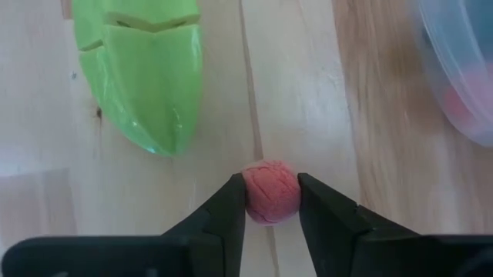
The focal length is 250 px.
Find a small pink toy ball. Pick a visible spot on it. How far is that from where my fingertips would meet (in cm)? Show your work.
Where the fingertips would meet: pixel (271, 182), depth ≈ 10.9 cm
Small pink toy ball: pixel (271, 191), depth ≈ 9.5 cm
Ahead = object depth - fingertip depth = 9.5 - 10.9 = -1.4 cm
Right of the fingertips ≈ -0.1 cm
Down from the fingertips ≈ 0.1 cm
Distance = √(ahead² + right² + down²) = √((-1.4)² + (-0.1)² + 0.1²) = 1.4 cm
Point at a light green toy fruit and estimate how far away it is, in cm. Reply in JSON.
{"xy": [142, 69], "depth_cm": 8.3}
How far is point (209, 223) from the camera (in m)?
0.063
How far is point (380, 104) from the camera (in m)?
0.119
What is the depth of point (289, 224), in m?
0.119
